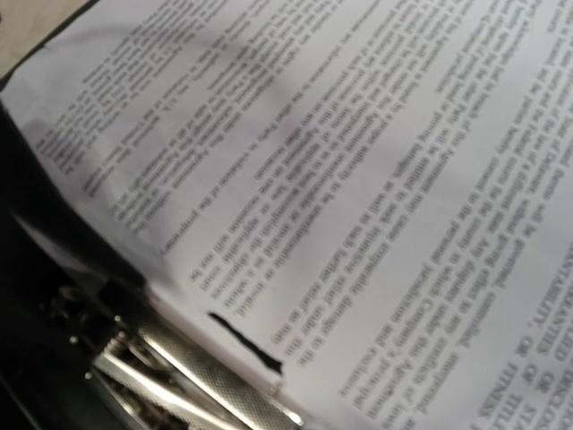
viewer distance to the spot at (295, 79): 14.9 cm
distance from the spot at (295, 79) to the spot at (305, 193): 4.3 cm
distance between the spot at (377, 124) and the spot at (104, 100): 10.2 cm
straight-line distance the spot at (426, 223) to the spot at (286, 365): 5.3 cm
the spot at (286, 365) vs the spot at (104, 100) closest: the spot at (286, 365)
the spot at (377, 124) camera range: 13.5 cm
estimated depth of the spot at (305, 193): 13.2 cm
